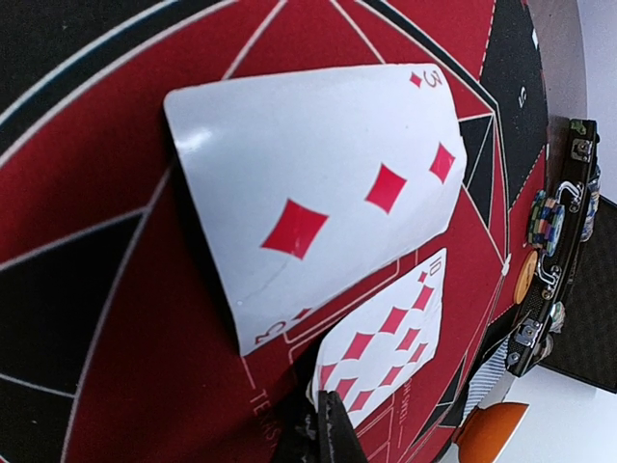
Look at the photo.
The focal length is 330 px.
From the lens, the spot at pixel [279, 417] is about 9 centimetres away.
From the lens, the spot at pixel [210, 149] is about 5 centimetres away.
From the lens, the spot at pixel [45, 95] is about 4 centimetres away.
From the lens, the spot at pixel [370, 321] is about 10 centimetres away.
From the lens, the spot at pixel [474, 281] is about 16 centimetres away.
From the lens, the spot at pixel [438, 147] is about 9 centimetres away.
